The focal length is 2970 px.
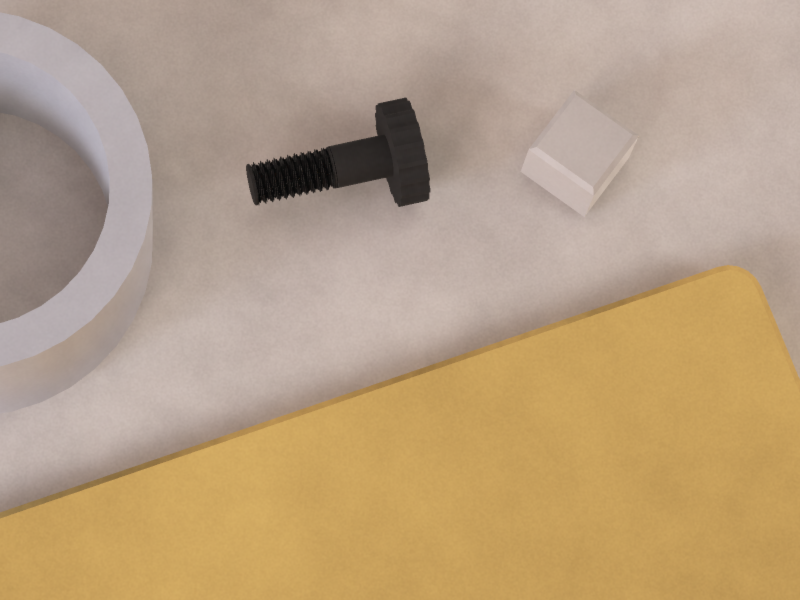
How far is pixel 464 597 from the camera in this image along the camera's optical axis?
0.778 meters

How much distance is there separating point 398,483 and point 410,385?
0.089ft

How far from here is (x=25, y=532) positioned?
0.774m

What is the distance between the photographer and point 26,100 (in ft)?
2.631

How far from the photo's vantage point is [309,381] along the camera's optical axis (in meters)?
0.803

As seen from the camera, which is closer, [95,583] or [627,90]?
[95,583]

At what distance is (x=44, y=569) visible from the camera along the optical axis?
2.532 ft

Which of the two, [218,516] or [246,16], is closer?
[218,516]

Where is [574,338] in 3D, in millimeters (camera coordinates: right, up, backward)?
(47, -10, -800)

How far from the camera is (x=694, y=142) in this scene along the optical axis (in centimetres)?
83.1

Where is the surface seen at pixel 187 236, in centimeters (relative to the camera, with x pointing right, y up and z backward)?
(-5.8, 1.7, -81.2)

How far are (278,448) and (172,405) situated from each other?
34mm

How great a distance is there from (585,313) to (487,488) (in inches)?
2.22

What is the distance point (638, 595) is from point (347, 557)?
0.077 m

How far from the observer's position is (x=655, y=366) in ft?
2.623

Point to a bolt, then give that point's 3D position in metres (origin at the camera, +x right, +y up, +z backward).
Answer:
[354,162], at (-0.012, 0.037, -0.801)

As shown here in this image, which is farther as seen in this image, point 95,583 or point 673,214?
point 673,214

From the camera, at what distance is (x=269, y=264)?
0.812 meters
